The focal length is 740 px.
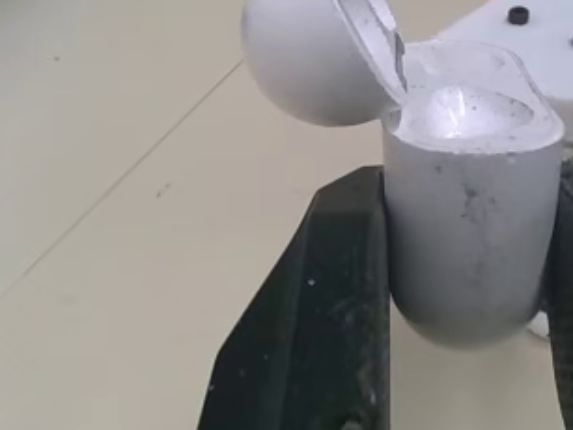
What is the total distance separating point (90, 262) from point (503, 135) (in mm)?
232

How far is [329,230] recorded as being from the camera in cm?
7.7

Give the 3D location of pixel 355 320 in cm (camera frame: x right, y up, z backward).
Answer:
(0.6, -0.9, -6.7)

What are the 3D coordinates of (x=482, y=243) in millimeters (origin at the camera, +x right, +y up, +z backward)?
(21, -3, -77)

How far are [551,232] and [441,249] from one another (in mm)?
13

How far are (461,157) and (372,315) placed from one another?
1.8 centimetres

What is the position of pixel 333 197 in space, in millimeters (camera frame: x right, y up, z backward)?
(5, 2, -84)

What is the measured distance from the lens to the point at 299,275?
72mm

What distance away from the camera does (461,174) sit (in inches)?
2.89

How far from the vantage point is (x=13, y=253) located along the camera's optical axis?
0.960 ft

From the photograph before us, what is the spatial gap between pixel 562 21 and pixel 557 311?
11.8 centimetres

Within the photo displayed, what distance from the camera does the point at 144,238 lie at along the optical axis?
0.297 m

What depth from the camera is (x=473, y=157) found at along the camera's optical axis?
7.2 centimetres

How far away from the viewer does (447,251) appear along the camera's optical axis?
7.9cm

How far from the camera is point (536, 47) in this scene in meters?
0.166

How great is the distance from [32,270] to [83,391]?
2.65 inches

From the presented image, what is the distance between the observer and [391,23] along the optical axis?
0.090 meters
